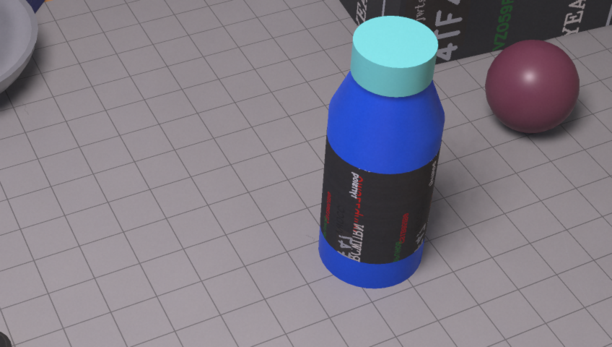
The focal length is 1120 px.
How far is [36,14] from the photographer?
1.895 feet

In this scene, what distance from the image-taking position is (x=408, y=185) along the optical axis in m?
0.416

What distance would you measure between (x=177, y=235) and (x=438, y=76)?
0.537ft

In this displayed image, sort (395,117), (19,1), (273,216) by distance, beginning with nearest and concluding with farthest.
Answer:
(395,117) → (273,216) → (19,1)

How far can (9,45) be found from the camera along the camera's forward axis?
1.781 feet

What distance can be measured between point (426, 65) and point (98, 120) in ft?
0.628

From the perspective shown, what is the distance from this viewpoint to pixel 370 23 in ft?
1.320

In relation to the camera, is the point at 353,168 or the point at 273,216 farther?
the point at 273,216

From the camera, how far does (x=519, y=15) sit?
1.838 feet

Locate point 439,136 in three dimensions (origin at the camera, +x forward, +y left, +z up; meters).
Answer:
(0.413, -0.049, 0.013)

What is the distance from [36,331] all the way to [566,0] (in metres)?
0.308

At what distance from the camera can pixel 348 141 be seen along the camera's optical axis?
40.7 cm

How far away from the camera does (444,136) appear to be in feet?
1.716

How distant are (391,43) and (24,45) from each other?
0.216 metres

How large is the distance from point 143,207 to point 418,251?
4.72 inches

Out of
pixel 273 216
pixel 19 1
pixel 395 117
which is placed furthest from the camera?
pixel 19 1

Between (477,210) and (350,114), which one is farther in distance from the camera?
(477,210)

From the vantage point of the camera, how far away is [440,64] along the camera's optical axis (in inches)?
22.13

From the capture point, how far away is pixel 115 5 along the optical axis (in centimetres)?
58.6

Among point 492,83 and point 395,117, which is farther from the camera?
point 492,83

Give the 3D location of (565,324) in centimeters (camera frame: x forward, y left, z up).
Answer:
(44.5, -10.3, -6.0)

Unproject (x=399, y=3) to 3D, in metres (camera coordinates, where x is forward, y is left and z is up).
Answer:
(0.525, -0.044, 0.079)

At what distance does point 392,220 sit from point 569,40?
20.5 centimetres
